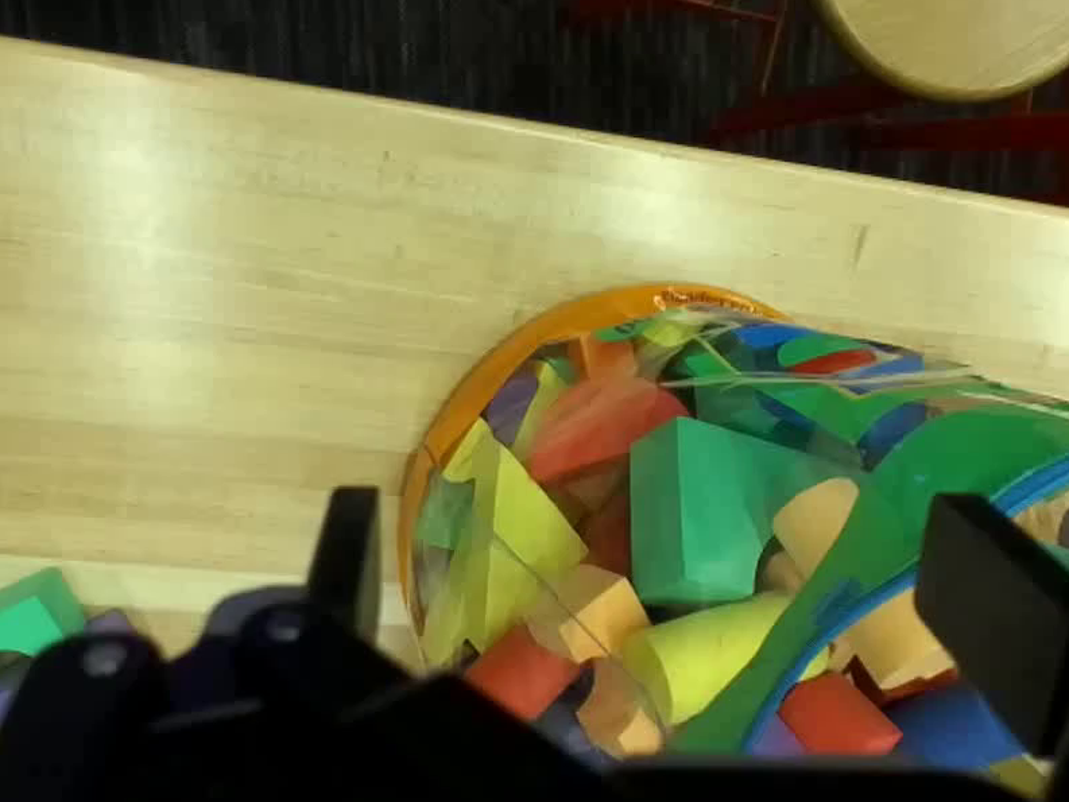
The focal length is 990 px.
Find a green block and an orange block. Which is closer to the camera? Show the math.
Green block: pixel (19, 618), depth ≈ 50.6 cm
Orange block: pixel (522, 674), depth ≈ 44.3 cm
Compare the depths: 44.3 < 50.6
Closer: orange block
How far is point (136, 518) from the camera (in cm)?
54.1
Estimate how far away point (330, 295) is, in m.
0.526
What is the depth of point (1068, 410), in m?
0.307
